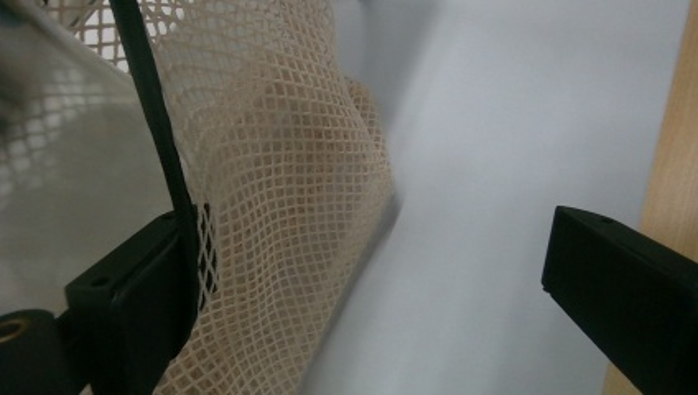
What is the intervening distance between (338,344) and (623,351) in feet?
0.523

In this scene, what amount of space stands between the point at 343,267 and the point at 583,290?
14.3 centimetres

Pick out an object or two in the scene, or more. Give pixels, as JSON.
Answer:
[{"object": "beige mesh bag", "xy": [280, 204]}]

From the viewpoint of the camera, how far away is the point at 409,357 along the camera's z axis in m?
0.198

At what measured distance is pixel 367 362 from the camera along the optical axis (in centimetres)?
20.1

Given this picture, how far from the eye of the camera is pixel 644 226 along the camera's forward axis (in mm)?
198

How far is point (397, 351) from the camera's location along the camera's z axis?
200 mm

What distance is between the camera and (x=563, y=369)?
182 millimetres

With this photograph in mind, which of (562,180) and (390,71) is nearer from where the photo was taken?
(562,180)

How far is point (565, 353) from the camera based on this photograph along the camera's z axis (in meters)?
0.185

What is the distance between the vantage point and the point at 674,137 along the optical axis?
0.214m

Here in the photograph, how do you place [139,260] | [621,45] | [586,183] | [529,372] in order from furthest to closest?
1. [621,45]
2. [586,183]
3. [529,372]
4. [139,260]

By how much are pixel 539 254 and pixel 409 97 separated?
0.443 feet

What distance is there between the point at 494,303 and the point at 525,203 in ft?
0.209

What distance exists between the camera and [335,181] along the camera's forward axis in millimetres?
213

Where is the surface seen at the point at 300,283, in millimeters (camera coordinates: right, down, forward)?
(-28, 50, 206)

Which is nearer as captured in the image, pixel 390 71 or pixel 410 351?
pixel 410 351

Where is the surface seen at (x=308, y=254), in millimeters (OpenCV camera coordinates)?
(-24, 33, 209)
